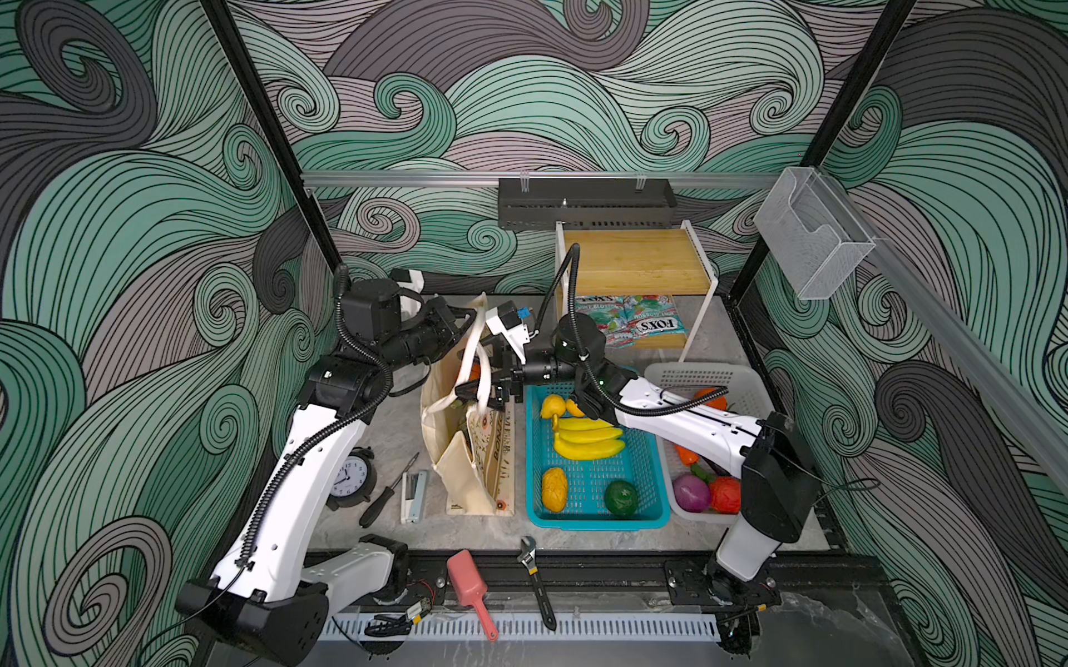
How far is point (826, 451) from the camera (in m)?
0.91
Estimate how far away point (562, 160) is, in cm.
95.6
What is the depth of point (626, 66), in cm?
80.4
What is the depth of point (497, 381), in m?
0.57
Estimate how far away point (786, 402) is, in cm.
105.0
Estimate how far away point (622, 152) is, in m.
0.94
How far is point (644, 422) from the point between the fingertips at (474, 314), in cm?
31.5
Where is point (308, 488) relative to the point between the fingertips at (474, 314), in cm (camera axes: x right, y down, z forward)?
-13.2, 18.4, -27.0
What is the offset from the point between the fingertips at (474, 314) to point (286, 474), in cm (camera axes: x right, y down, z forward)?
-15.6, 17.1, -26.6
